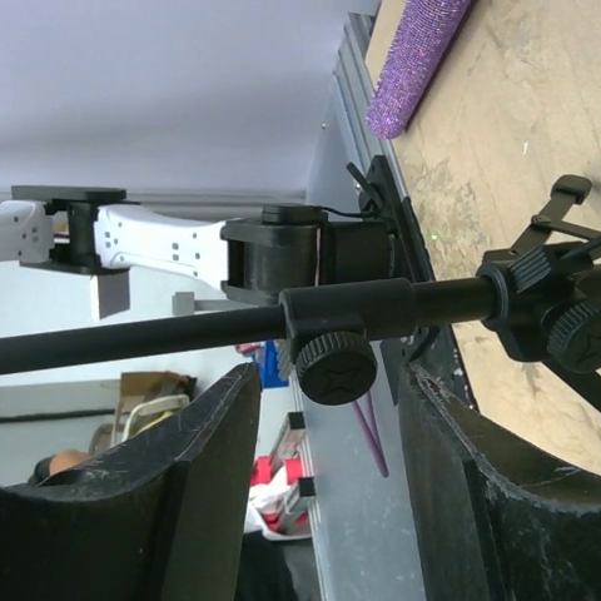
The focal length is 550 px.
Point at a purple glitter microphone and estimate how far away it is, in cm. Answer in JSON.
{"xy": [421, 53], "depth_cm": 39.1}
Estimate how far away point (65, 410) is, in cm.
267.9
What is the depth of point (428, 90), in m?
0.438
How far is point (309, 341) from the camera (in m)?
0.145
